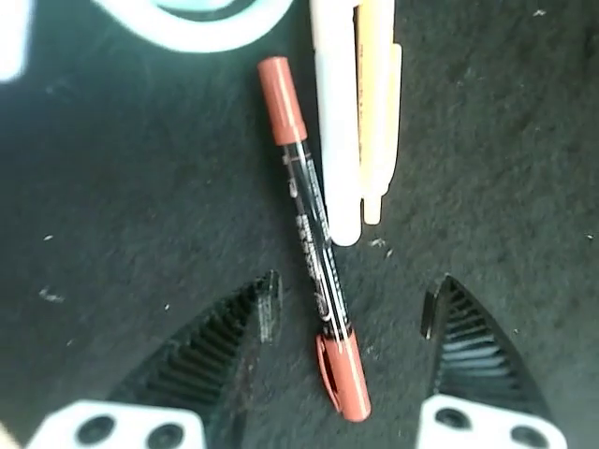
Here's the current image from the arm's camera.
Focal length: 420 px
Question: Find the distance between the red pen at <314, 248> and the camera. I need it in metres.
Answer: 0.156 m, roughly.

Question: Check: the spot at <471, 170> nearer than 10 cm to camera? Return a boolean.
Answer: False

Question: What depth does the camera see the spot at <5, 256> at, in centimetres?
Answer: Roughly 14.2 cm.

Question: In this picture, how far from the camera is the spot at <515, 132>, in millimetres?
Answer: 174 mm.

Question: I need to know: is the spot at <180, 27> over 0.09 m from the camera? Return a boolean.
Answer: True

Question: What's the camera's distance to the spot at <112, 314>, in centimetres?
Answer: I'd estimate 15.5 cm.

